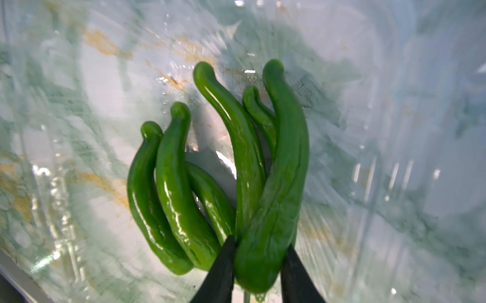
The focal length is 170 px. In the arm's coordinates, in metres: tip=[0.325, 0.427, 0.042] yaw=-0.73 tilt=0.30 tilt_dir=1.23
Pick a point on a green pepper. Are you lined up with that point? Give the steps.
Green pepper: pixel (145, 208)
Spot straight below the gripper: (251, 245)
Offset right in the image ≈ -0.066 m
Offset up in the image ≈ 0.014 m
Image right, in the arm's axes = (cos(yaw), sin(yaw)) = (cos(-0.73), sin(-0.73)) = (0.745, -0.667)
Image up, in the arm's axes = (-sin(yaw), cos(yaw)) = (0.667, 0.745)
Move = offset right × image right + offset up × image up = -0.066 × (0.745, -0.667) + 0.014 × (0.667, 0.745) = (-0.040, 0.054) m
Target = tip + move = (0.325, 0.427) + (-0.040, 0.054) = (0.285, 0.481) m
Length of the move = √((-0.040)² + 0.054²) = 0.067 m
Lined up (within 0.02 m)? 0.067 ≥ 0.02, so no
